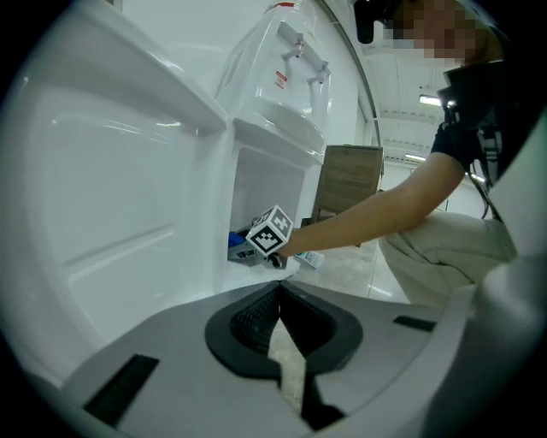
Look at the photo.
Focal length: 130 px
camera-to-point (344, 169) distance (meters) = 0.91
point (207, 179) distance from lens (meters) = 0.18
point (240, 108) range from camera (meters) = 0.17
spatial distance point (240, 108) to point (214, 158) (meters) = 0.10
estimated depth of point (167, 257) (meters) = 0.14
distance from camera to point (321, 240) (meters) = 0.25
